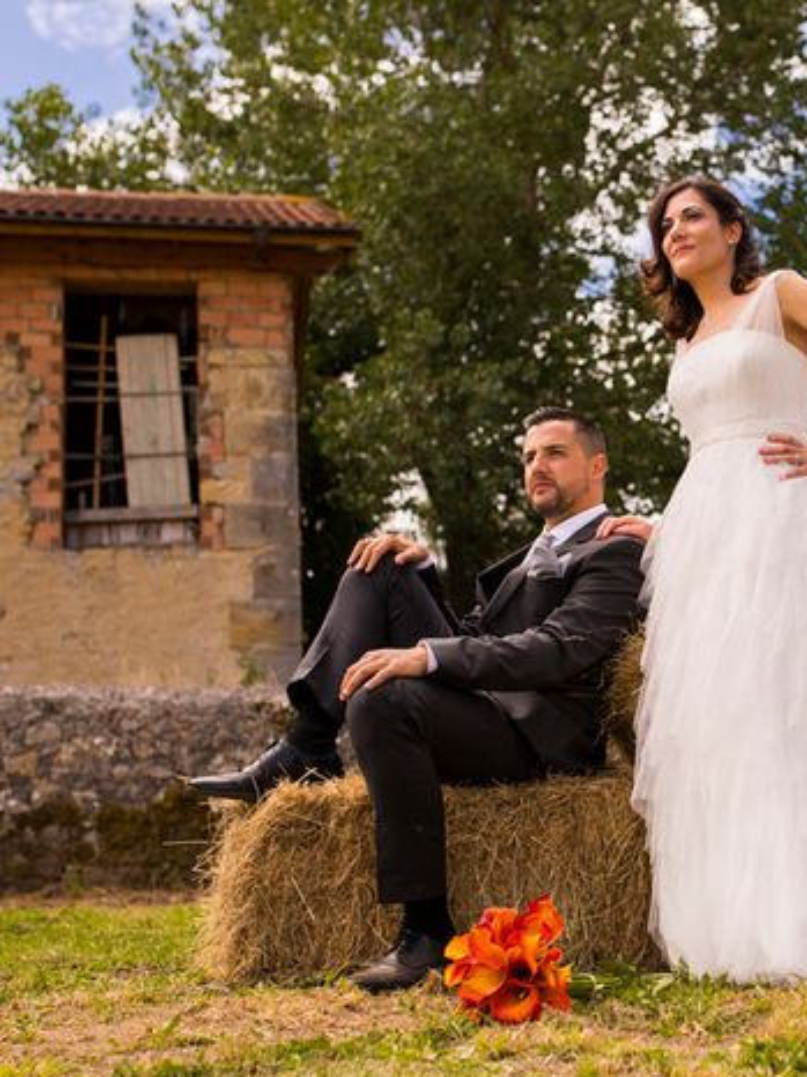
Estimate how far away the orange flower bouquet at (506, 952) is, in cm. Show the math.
Endpoints: (442, 973), (571, 973)
True size ≈ 29.6 cm
Size in pixels = 571 - 442 = 129 px
Focal length ≈ 1640 px
Depth = focal length * true size / size in pixels = 1640 * 29.6 / 129 = 376.3 cm
